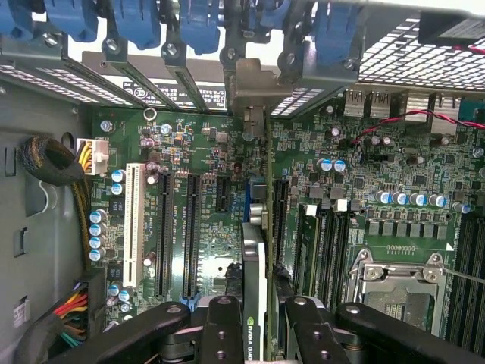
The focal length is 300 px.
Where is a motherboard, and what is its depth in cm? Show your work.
Pixel: (367, 211)
Endpoints: (92, 206), (461, 221)
Apparent span = sqrt((461 - 92)^2 + (221 - 206)^2) = 369 px
Real span ≈ 27.4 cm
Distance = focal length * real span / apparent span = 300 * 27.4 / 369 = 22.3 cm
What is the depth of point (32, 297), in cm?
16.9
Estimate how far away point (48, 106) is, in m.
0.170
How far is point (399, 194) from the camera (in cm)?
21.2
